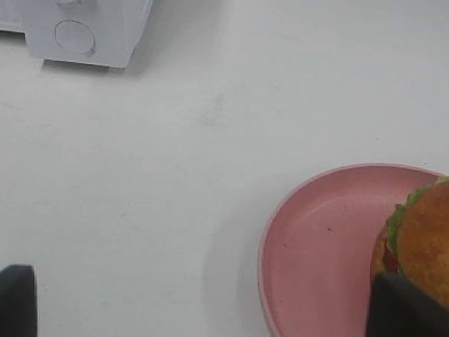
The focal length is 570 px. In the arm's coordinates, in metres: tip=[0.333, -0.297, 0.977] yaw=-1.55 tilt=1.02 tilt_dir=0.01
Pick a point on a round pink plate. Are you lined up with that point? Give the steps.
Round pink plate: at (323, 274)
Going straight down, the gripper lands: below the picture
Offset right in the picture ≈ 0.089 m
Offset up in the picture ≈ 0.128 m
Picture right, in the arm's axes = (cos(yaw), sin(yaw)) = (cos(-1.55), sin(-1.55)) = (0.021, -1.000)
Picture up, in the arm's axes = (-sin(yaw), cos(yaw)) = (1.000, 0.021)
Move = offset right · picture right + offset up · picture up = 0.089 · (0.021, -1.000) + 0.128 · (1.000, 0.021) = (0.130, -0.086) m
Goal = tip + move = (0.333, -0.297) + (0.130, -0.086) = (0.463, -0.383) m
Length of the move = √(0.130² + (-0.086)²) = 0.156 m
Lined up (within 0.02 m)? 0.156 ≥ 0.02, so no
